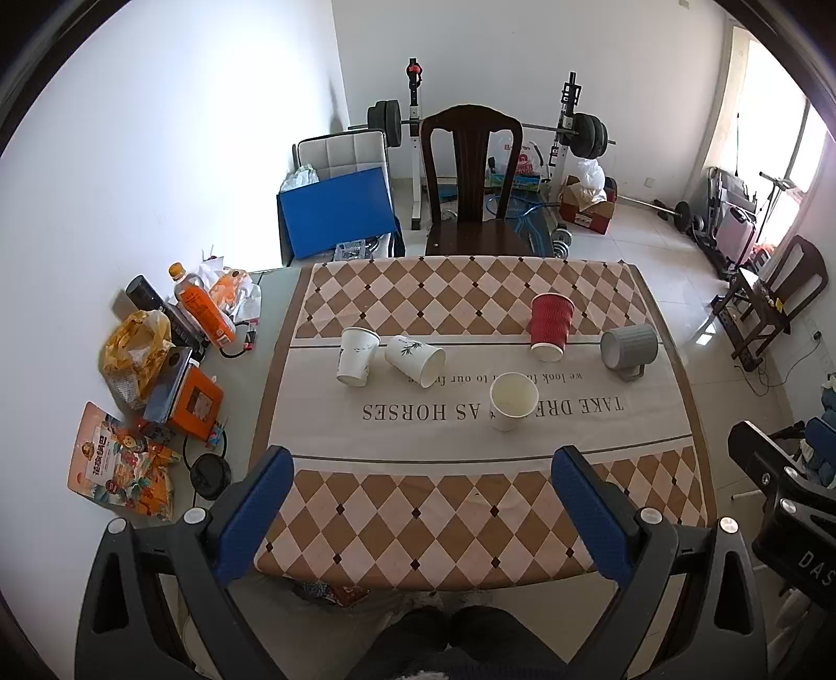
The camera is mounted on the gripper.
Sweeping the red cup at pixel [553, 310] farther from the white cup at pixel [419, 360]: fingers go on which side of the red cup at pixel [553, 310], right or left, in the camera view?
Left.
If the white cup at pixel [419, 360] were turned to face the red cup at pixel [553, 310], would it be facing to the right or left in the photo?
Right.
